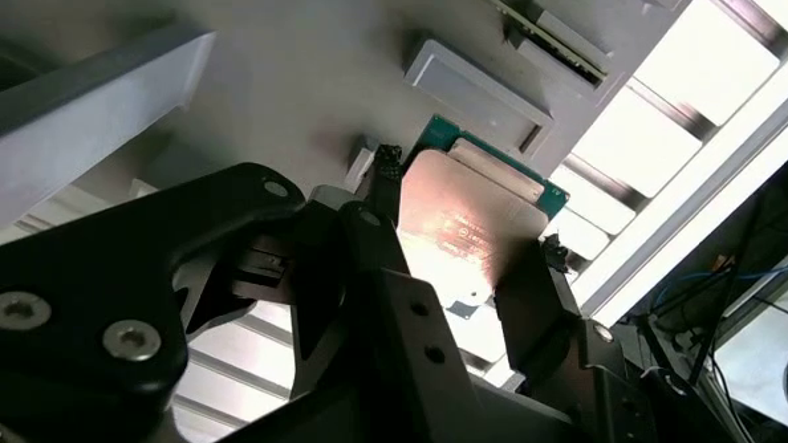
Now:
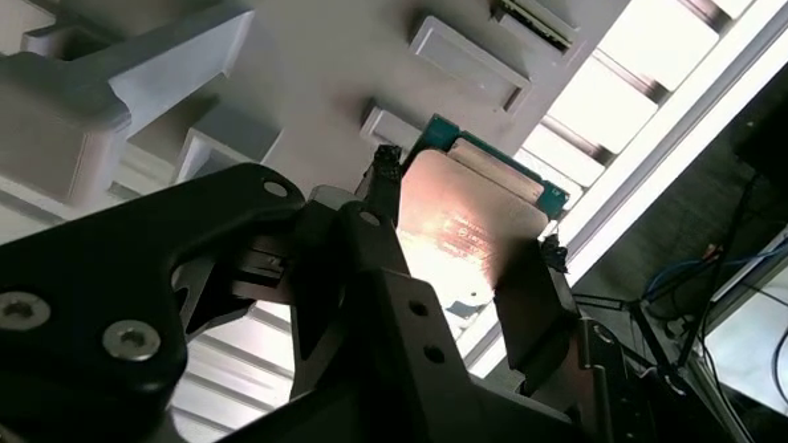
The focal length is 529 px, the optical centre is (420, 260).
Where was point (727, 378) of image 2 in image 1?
[737, 393]
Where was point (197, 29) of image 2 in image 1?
[129, 64]
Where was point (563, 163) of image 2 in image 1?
[587, 207]
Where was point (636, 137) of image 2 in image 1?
[673, 179]
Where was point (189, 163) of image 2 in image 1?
hidden
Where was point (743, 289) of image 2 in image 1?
[755, 303]
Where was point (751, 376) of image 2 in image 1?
[761, 391]
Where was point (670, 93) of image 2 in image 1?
[717, 128]
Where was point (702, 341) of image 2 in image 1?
[712, 356]
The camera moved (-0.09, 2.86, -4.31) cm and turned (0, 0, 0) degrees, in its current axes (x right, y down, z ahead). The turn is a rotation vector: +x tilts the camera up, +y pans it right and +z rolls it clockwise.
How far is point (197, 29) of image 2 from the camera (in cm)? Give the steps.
Same point in image 1: (129, 64)
Lens distortion: small
Without the rotation = (129, 64) rotated by (0, 0, 0) degrees = (129, 64)
Shift in x = 129 − 197 = -68 px
Pixels from centre = 129 − 420 = -291 px
Depth = (focal length × move right − pixels from centre × move ahead) ÷ shift = (529 × (-0.09) − (-291) × (-4.31)) ÷ (-68) = (-47.61 − 1254.21) ÷ (-68) = -1301.82 ÷ (-68) = 19.1 cm
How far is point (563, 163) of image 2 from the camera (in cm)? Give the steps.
Same point in image 1: (587, 207)
Lens distortion: small
Without the rotation = (587, 207) rotated by (0, 0, 0) degrees = (587, 207)
Shift in y = 207 − 163 = 44 px
Pixels from centre = 207 − 260 = -53 px
Depth = (focal length × move down − pixels from centre × move ahead) ÷ shift = (529 × 2.86 − (-53) × (-4.31)) ÷ 44 = (1512.94 − 228.43) ÷ 44 = 1284.51 ÷ 44 = 29.2 cm
